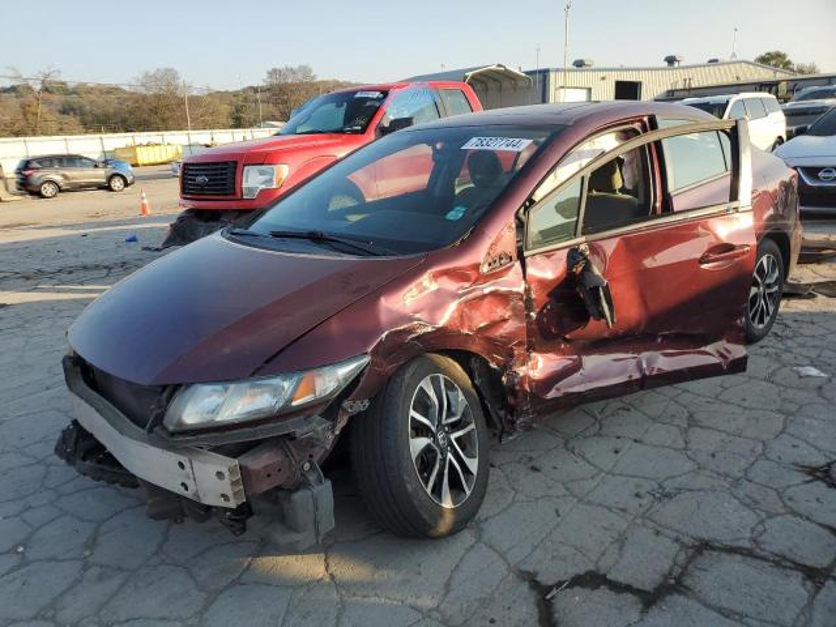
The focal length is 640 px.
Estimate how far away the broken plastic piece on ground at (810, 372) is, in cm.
406.1
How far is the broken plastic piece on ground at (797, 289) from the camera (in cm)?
561.7
